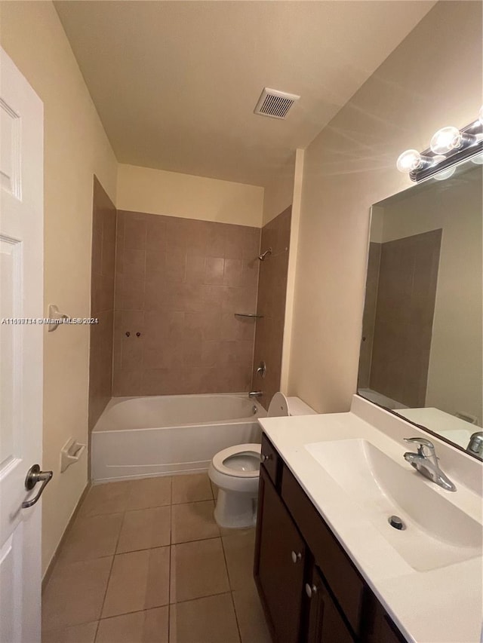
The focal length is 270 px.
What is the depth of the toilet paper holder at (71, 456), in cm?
154.9
